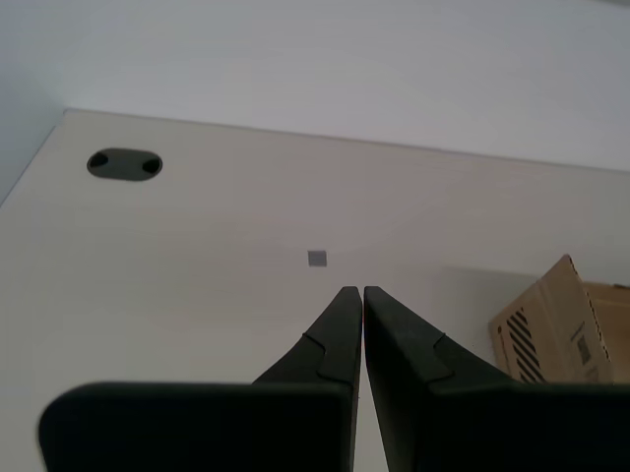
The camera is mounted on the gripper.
[request] Depth comparison between pixel x=34, y=16 and pixel x=566, y=69: which is farther?
[reply] Pixel x=566, y=69.
[request] From the camera, how far is pixel x=465, y=203? No need to be exact. Don't use digits.
[reply] Fifty-eight centimetres.
[request] From where this photo was taken, how far away is pixel x=145, y=154? No need to be exact. Don't use digits.
[reply] Fifty-five centimetres.
[request] What's the z-distance of pixel x=384, y=171 from the camera? No need to be exact. Don't use digits.
[reply] Sixty centimetres.
[request] I'd like the distance from the camera to pixel x=582, y=216. No need to be exact. Don't use digits.
[reply] Sixty centimetres.
